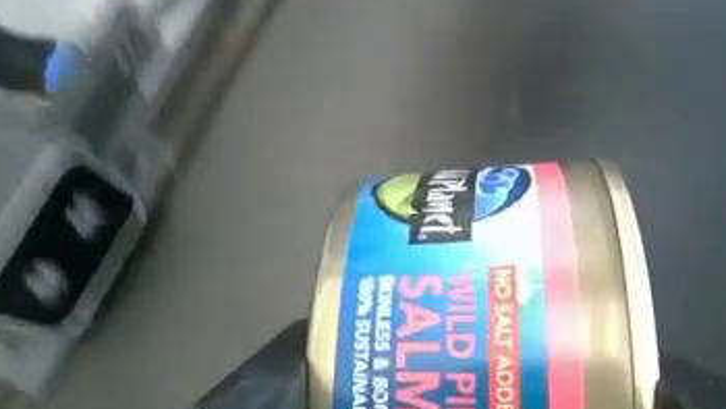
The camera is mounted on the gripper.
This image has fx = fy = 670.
* **the spot at <571, 21> vs the salmon can at <484, 376> farther:** spot at <571, 21>
* **the spot at <297, 364> / the salmon can at <484, 376> distance (m):** 0.024
* **the spot at <249, 177> camera depth (m):** 0.205
